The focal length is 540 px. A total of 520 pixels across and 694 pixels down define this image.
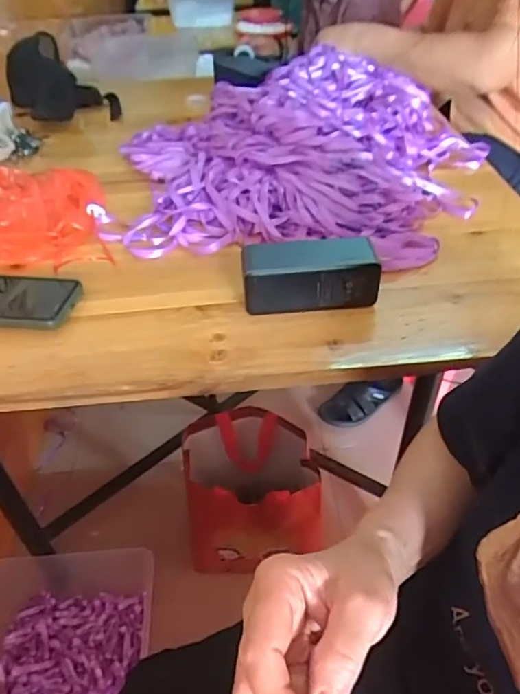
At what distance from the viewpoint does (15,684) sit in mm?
912

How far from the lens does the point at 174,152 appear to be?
0.762m

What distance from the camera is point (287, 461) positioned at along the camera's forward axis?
3.640ft

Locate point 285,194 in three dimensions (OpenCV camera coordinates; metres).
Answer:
(0.031, -0.185, 0.648)

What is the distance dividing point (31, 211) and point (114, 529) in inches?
30.02

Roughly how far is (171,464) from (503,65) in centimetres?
104.7

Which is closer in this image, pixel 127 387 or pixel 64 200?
pixel 127 387

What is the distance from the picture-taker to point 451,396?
43.1 centimetres

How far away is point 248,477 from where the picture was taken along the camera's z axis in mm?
1113

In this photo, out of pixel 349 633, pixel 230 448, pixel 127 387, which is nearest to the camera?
pixel 349 633

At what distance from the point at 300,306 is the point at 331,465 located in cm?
59.9

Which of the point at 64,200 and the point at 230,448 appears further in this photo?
the point at 230,448

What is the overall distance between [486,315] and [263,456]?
660 millimetres

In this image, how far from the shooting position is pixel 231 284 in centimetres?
56.0

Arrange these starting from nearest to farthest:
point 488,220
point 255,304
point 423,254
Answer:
point 255,304
point 423,254
point 488,220

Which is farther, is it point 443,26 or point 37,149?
point 443,26

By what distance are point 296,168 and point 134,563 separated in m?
0.779

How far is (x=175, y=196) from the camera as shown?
26.72 inches

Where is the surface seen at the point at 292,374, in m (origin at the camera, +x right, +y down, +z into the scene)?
(0.029, 0.024, 0.470)

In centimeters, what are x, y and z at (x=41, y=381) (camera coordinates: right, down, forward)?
(-19.3, 3.1, 47.2)

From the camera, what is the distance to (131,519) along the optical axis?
1191 mm

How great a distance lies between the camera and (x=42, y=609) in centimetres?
102.6

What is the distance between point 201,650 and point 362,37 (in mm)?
1036
